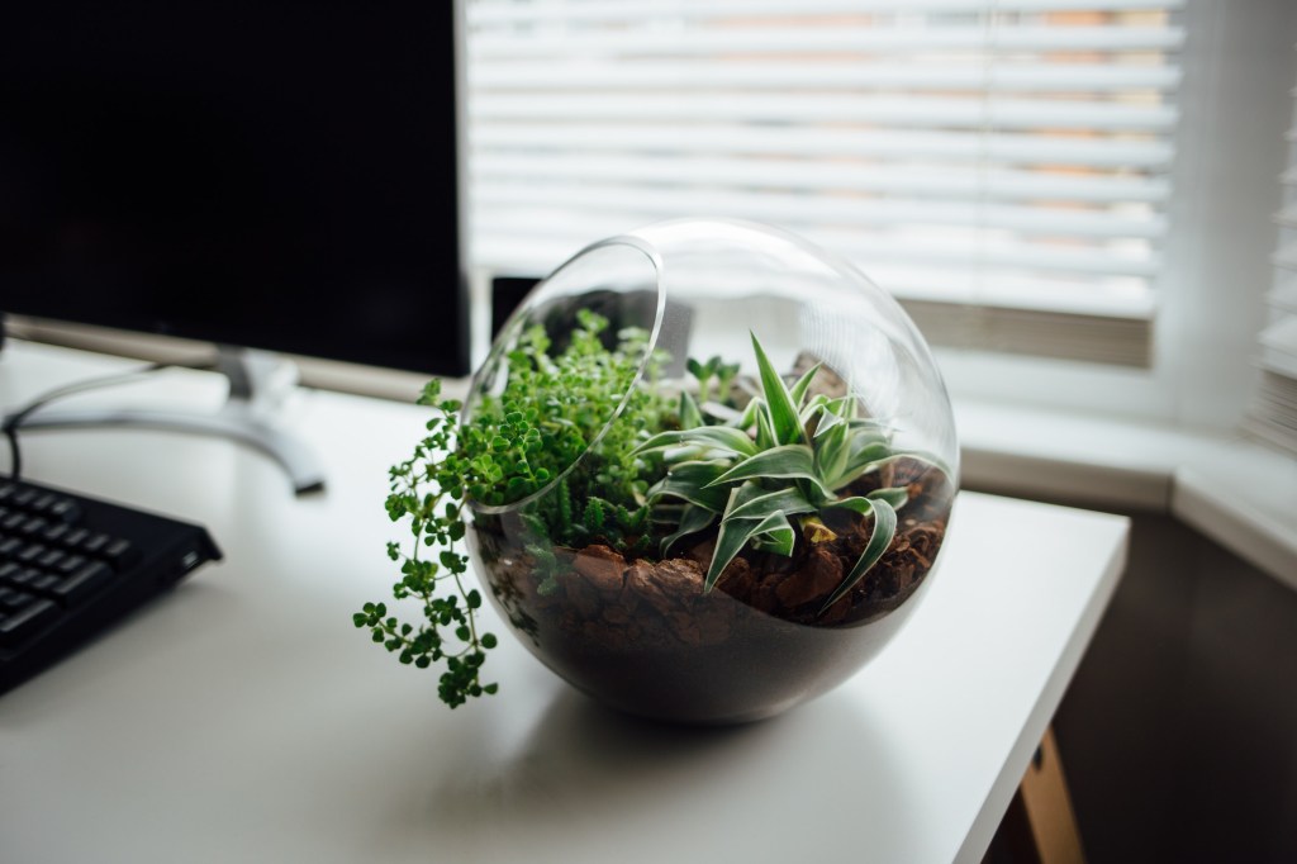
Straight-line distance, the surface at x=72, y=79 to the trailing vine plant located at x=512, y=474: 60.7 centimeters.
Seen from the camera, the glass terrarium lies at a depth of 72.6 centimeters.
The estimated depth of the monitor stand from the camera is 123.2 centimeters.
